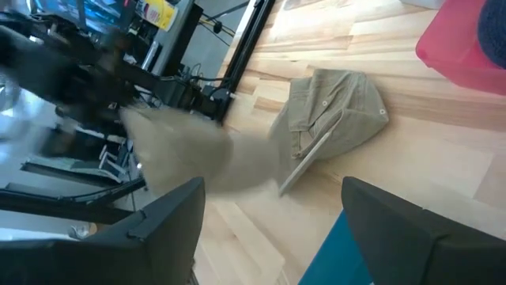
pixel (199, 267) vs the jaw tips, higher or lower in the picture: Lower.
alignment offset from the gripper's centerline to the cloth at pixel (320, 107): 103 millimeters right, 34 millimeters down.
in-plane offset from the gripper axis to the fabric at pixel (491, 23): 224 millimeters right, 79 millimeters up.
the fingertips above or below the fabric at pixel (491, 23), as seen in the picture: Below.
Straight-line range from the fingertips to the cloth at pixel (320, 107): 333 millimeters.
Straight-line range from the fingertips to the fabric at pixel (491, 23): 297 millimeters.
